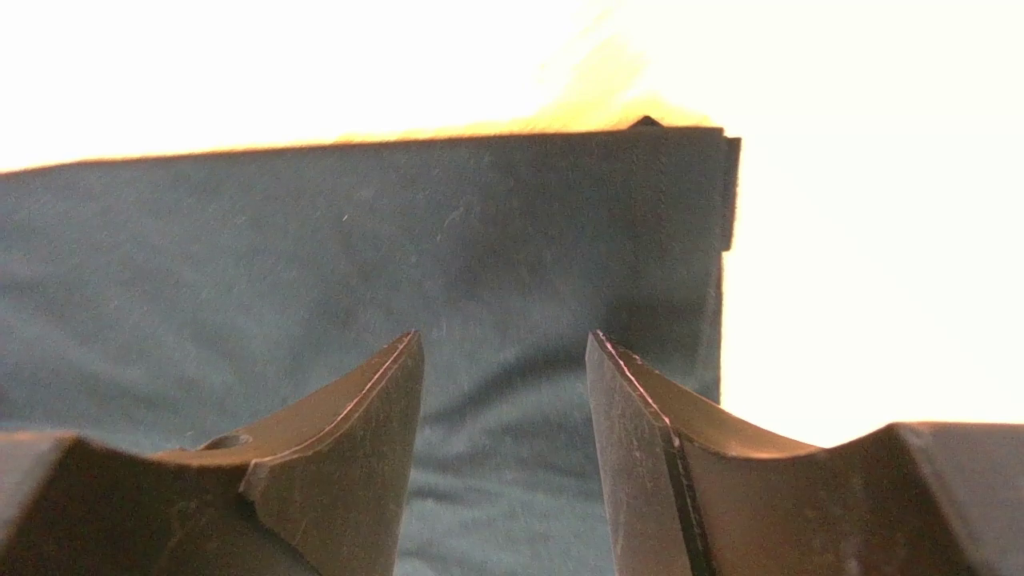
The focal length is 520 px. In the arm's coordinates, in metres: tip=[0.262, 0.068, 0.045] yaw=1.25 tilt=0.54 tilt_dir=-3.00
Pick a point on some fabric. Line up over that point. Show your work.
Fabric: at (214, 274)
Spot straight below the gripper: (528, 301)
Offset right in the picture: about -0.131 m
Offset up in the picture: about -0.002 m
Picture right, in the arm's axes = (cos(yaw), sin(yaw)) = (cos(1.25), sin(1.25)) = (0.315, 0.949)
Picture up, in the arm's axes = (-sin(yaw), cos(yaw)) = (-0.949, 0.315)
Move = offset right * picture right + offset up * picture up = -0.131 * (0.315, 0.949) + (-0.002) * (-0.949, 0.315) = (-0.039, -0.125) m
Goal = tip + move = (0.262, 0.068) + (-0.039, -0.125) = (0.223, -0.057) m
Distance to move = sqrt((-0.039)^2 + (-0.125)^2) = 0.131 m
Lined up already (within 0.02 m)? 0.131 >= 0.02, so no
